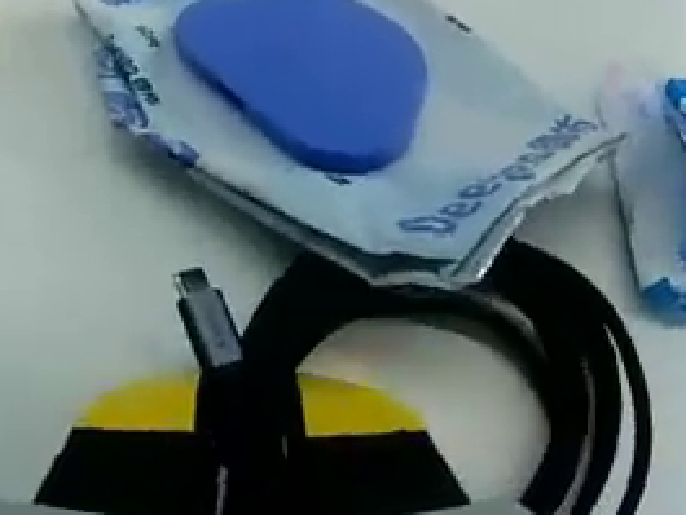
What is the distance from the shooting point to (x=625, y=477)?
12.9cm

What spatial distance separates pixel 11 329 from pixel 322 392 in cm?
9.7

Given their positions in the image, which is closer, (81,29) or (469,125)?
(469,125)

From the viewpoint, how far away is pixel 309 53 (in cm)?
18.4

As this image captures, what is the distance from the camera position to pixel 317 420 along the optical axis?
0.320 feet

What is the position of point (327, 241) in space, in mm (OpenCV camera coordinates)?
(-4, -4, 144)

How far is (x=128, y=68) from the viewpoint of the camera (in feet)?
0.587

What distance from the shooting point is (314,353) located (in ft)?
0.472

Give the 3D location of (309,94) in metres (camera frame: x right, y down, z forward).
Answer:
(-0.011, -0.054, 0.174)

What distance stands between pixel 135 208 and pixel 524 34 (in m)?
0.180

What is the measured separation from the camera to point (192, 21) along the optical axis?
190 millimetres

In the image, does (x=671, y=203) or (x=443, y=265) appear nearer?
(x=443, y=265)

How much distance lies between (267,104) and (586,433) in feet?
0.457

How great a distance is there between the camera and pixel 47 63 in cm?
19.7

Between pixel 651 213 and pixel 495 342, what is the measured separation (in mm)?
71

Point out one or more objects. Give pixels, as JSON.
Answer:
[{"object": "coiled black cable", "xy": [586, 355]}]

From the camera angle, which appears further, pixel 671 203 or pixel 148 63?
pixel 148 63

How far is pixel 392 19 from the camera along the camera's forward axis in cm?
19.9
